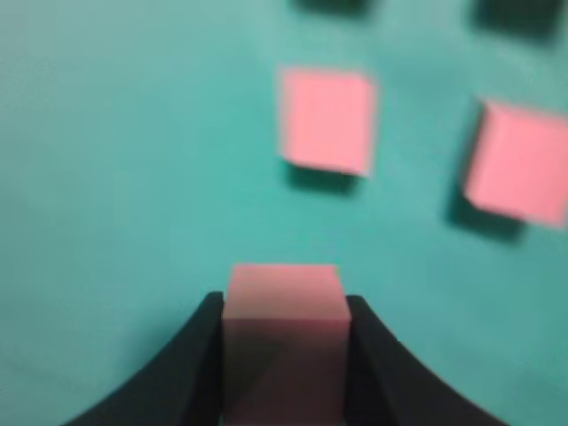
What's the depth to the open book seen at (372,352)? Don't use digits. No open book in this image
Need depth of pixel (110,100) from the camera. Don't use digits. Twenty-one centimetres
The pink cube seen at (284,297): more than 5.9 centimetres from the lens or not? Reply YES or NO. YES
